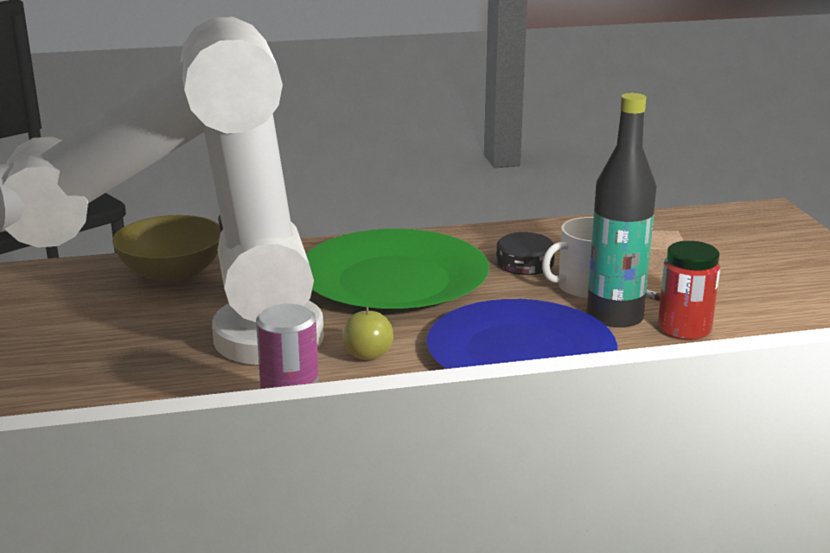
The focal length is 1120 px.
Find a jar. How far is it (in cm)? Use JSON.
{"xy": [689, 289], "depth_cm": 140.5}
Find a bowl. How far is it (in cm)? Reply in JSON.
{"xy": [168, 244], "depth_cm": 167.2}
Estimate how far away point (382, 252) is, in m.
1.674
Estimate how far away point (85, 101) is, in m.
4.796
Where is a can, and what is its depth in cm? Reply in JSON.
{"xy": [287, 346], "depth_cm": 121.8}
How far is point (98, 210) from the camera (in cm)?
244.6
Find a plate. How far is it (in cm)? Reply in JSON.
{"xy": [396, 268], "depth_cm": 163.0}
